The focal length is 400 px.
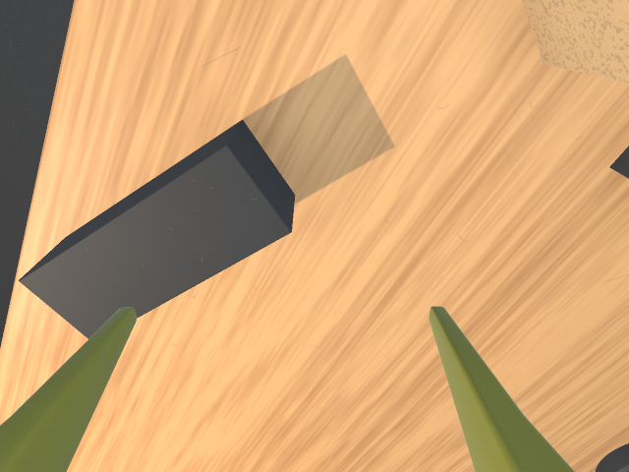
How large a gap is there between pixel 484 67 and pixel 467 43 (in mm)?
17

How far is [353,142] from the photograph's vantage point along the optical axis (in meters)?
0.26

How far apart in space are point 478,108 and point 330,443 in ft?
1.12

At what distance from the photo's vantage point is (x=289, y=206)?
0.25 meters

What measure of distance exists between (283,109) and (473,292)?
0.20 metres

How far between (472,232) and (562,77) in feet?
0.36

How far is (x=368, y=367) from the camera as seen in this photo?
0.35 m

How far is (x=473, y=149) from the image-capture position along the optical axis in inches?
10.17

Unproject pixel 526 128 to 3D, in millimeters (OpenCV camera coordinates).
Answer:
(133, -68, 252)

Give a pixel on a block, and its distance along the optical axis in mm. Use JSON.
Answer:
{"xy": [168, 234], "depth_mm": 225}

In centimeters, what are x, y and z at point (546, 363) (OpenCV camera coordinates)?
(20.4, 11.2, 35.3)

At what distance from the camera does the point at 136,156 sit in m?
0.26

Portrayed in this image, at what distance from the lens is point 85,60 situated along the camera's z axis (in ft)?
0.76

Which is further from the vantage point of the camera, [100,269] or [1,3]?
[1,3]

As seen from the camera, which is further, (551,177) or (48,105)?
(48,105)

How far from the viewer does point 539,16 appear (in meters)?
0.21

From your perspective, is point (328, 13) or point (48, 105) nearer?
point (328, 13)

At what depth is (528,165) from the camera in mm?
264
